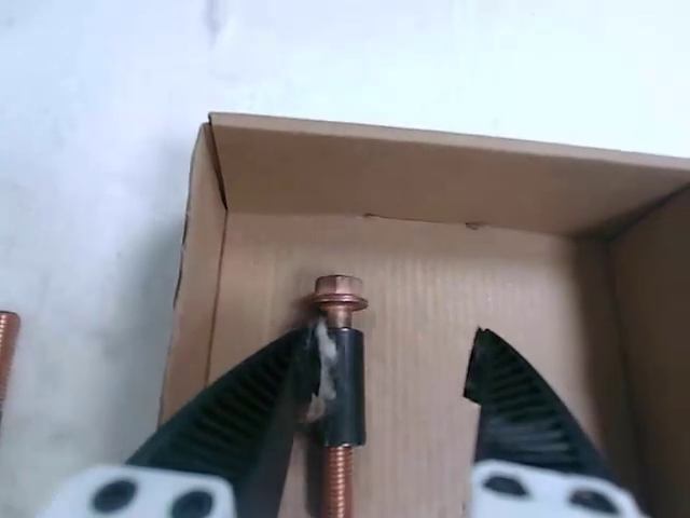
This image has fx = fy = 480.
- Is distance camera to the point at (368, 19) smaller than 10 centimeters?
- no
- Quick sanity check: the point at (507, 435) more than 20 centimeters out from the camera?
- no
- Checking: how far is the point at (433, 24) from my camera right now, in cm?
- about 21.5 centimeters
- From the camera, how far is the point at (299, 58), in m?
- about 0.199 meters
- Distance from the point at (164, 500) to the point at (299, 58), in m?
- about 0.173 meters
